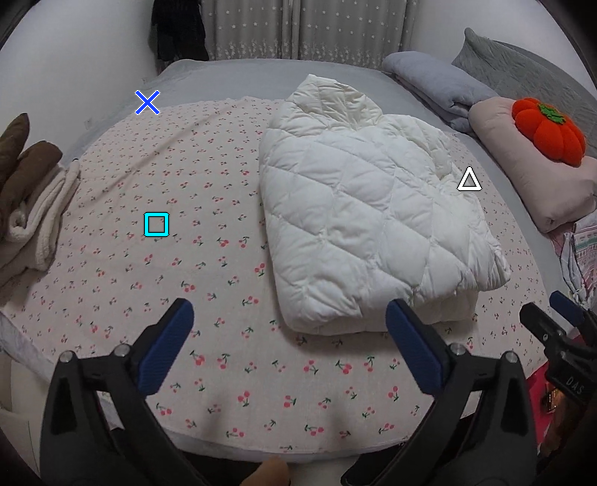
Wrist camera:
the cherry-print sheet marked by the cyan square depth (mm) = 293
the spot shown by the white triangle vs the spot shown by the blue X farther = spot shown by the blue X
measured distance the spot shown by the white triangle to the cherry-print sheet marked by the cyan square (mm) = 645
